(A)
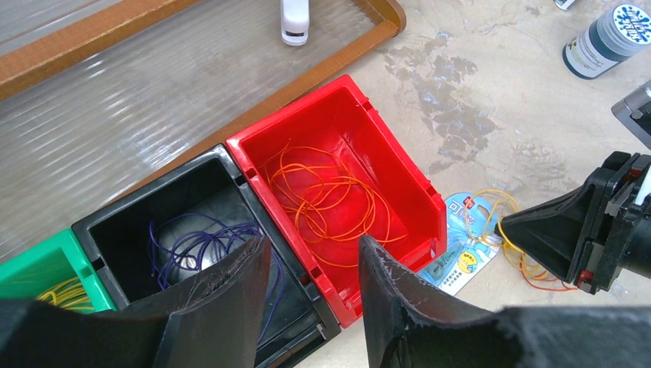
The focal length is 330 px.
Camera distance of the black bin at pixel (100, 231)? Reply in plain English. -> The camera is 0.236m from the black bin at pixel (100, 231).
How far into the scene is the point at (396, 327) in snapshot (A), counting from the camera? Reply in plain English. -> 0.068m.
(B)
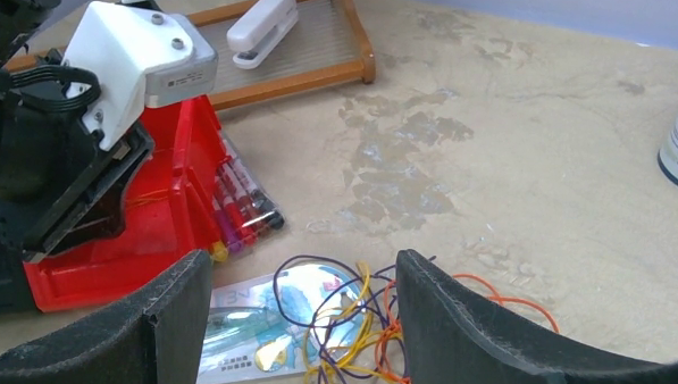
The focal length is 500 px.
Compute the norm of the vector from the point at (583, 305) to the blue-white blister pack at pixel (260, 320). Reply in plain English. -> Looks like 0.215m.
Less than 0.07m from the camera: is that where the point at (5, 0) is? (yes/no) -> No
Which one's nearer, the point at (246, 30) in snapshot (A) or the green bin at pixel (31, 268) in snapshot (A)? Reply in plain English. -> the green bin at pixel (31, 268) in snapshot (A)
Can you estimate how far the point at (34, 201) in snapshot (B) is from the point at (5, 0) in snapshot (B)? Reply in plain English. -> Best guess: 0.123m.
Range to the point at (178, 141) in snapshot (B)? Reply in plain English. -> 0.334m or so.
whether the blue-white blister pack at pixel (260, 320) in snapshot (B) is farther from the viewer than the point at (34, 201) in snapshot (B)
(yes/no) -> Yes
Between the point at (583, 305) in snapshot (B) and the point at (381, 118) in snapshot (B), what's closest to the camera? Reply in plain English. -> Should be the point at (583, 305) in snapshot (B).
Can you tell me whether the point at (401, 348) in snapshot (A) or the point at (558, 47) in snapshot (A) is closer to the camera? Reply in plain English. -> Closer: the point at (401, 348) in snapshot (A)
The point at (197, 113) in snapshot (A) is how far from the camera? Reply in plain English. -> About 0.350m from the camera.
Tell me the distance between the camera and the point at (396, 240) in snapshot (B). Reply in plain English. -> Maybe 0.376m.
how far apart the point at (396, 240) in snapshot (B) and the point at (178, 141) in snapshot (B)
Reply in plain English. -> 0.174m or so.
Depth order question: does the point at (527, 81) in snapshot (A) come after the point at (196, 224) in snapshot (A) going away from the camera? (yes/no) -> Yes
